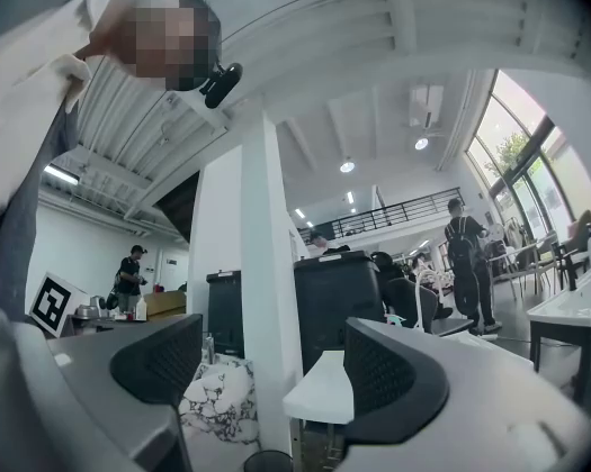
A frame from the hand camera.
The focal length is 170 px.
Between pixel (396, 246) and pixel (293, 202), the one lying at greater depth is pixel (293, 202).
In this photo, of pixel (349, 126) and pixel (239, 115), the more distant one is pixel (349, 126).
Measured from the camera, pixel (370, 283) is 0.96 m away.
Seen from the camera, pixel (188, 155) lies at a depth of 1.58 m.
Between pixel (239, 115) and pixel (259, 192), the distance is 1.13 m.
